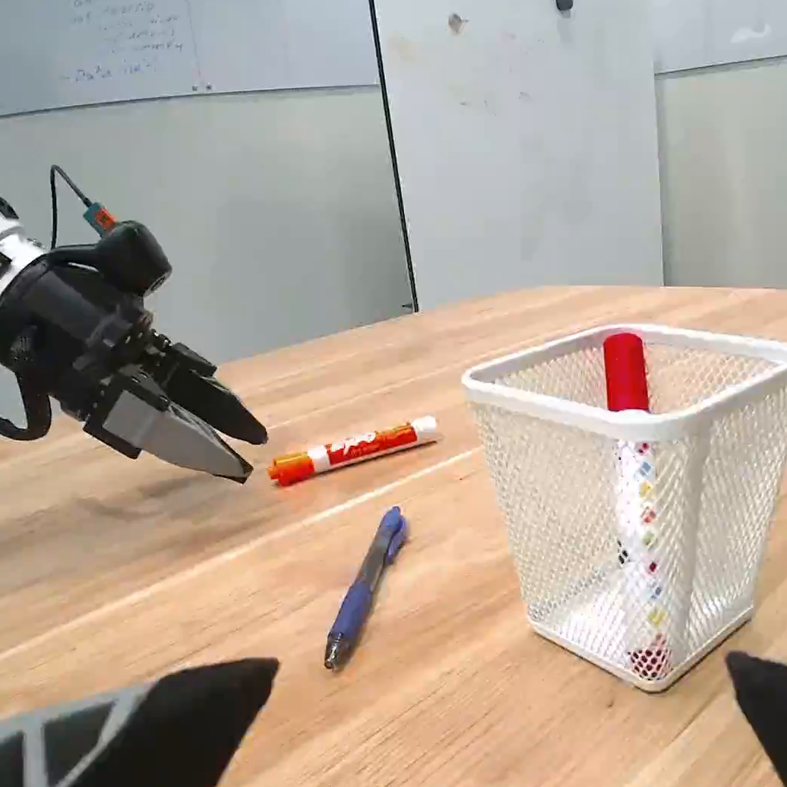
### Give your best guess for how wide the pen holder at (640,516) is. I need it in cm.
10.6 cm

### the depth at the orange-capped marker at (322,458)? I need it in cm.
49.2 cm

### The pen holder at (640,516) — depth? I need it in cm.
22.6 cm

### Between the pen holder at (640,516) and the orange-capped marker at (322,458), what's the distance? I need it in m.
0.313 m

